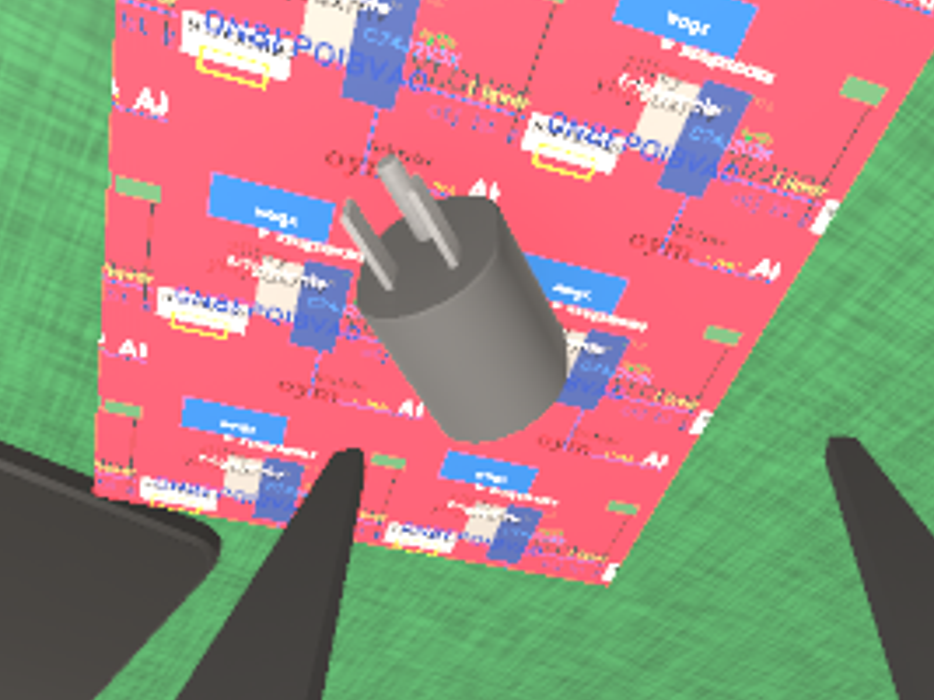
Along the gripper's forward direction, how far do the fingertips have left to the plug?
approximately 2.8 centimeters
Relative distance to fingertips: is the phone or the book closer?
the book
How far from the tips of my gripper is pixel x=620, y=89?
approximately 7.0 centimeters
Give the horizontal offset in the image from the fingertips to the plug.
left by 2.2 centimeters
